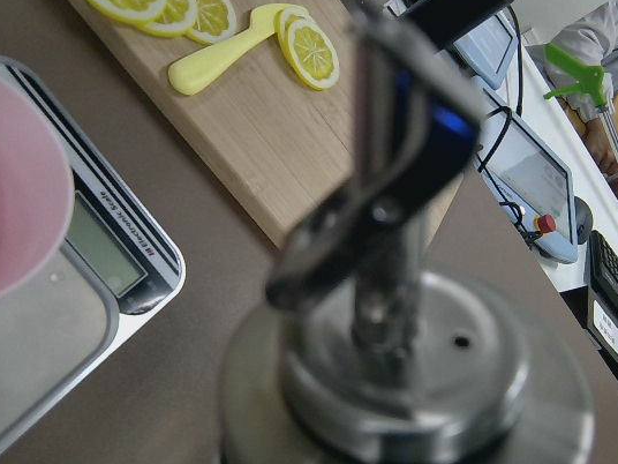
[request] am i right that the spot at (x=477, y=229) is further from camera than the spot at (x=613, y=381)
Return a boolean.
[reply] false
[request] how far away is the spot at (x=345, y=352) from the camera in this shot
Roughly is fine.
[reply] 6 in
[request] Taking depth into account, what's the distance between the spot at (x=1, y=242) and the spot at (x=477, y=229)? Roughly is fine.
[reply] 18 in
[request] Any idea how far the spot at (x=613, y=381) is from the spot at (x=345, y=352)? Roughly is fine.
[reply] 26 in
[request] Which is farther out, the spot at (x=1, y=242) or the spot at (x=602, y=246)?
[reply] the spot at (x=602, y=246)
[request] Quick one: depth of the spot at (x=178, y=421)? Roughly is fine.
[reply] 11 in
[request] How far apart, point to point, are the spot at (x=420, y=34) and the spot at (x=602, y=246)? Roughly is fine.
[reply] 23 in
